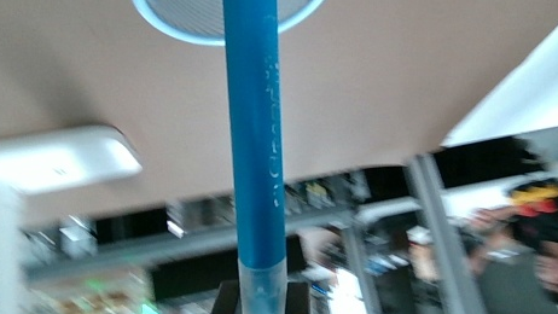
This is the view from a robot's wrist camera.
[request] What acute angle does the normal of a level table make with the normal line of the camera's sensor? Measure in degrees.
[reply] About 72°
